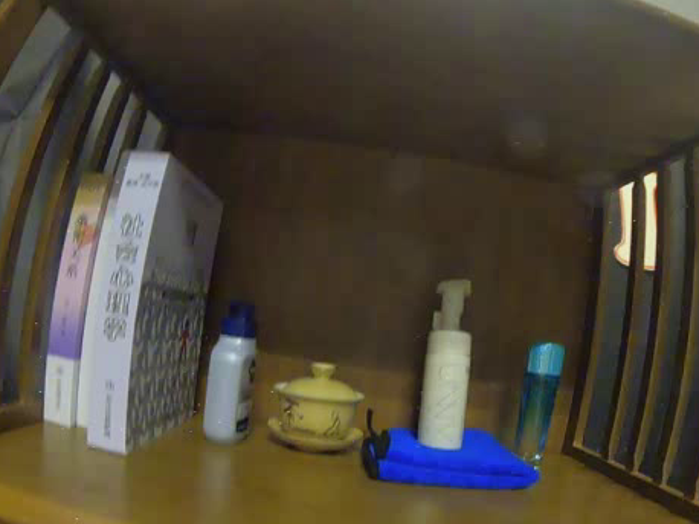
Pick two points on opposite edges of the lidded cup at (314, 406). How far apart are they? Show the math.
Physical size: about 7.3 cm
Opposite edges: (273, 401), (358, 413)
Size in the image = sqrt((358 - 273)^2 + (413 - 401)^2) = 86 px
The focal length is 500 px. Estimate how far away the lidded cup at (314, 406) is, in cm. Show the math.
Distance from the camera = focal length * physical size / size in the image = 500 * 7.3 / 86 = 42.4 cm
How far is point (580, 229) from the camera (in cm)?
53.3
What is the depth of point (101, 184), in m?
0.34
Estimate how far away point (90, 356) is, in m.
0.34
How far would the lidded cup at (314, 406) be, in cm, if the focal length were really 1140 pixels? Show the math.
Distance from the camera = focal length * physical size / size in the image = 1140 * 7.3 / 86 = 96.8 cm
